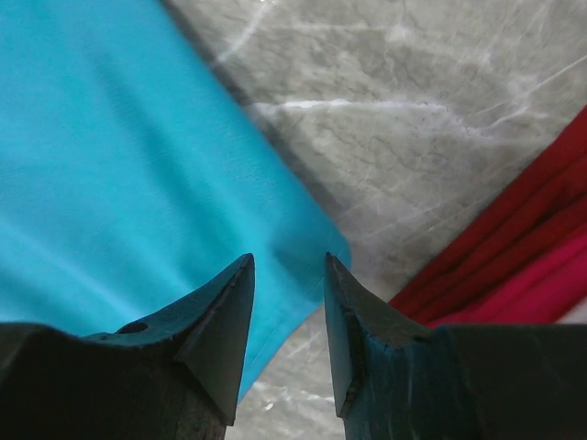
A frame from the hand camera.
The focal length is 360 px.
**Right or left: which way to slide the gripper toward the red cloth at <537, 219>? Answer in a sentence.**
In this image, the red cloth at <537, 219> sits on the gripper's right.

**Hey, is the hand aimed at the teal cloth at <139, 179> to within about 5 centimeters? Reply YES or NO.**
NO

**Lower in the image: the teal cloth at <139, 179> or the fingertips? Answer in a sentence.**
The fingertips are lower in the image.

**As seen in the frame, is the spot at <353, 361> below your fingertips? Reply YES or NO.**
YES.

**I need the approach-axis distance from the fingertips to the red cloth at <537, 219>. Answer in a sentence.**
Depth-wise, along the approach, the red cloth at <537, 219> lies in front of the fingers by 1.6 centimeters.

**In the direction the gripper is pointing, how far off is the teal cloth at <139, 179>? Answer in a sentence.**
Along the gripper's pointing direction, the teal cloth at <139, 179> lies ahead of the fingertips by 4.3 centimeters.

